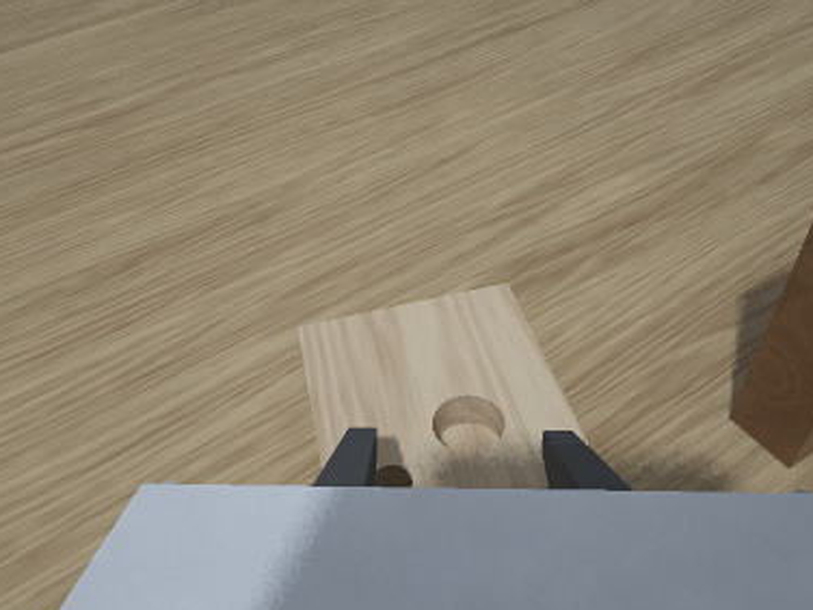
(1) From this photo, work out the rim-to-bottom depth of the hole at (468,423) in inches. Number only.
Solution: 0.5
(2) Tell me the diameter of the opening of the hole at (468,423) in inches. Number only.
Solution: 0.7
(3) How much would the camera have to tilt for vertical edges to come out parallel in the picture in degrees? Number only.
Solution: 43
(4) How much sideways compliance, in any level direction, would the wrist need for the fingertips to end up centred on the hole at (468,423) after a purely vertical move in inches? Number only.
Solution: 0.6
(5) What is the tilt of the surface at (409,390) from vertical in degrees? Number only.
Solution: 90
